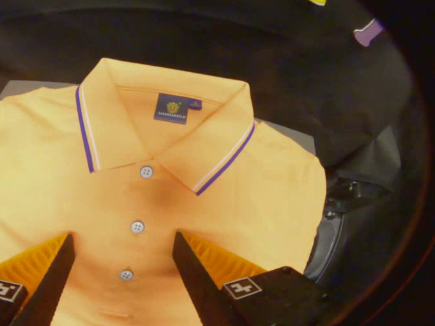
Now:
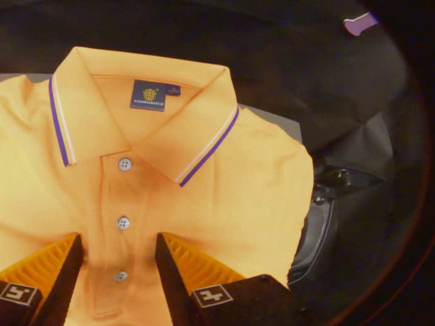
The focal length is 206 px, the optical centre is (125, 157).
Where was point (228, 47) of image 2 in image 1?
[243, 61]
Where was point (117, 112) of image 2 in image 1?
[141, 122]
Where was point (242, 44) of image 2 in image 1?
[257, 59]
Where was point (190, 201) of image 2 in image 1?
[207, 210]
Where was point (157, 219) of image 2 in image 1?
[172, 225]
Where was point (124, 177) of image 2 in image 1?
[145, 184]
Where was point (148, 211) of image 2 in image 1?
[164, 216]
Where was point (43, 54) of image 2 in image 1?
[64, 64]
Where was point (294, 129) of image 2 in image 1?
[308, 143]
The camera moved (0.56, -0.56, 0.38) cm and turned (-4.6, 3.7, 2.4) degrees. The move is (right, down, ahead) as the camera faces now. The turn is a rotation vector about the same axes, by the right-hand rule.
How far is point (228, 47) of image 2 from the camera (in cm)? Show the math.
Same point in image 1: (243, 61)
Lens distortion: too large to triangulate
Estimated depth ~ 41.3 cm
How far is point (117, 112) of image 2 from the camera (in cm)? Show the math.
Same point in image 1: (141, 122)
Lens distortion: too large to triangulate
Estimated depth ~ 15.1 cm
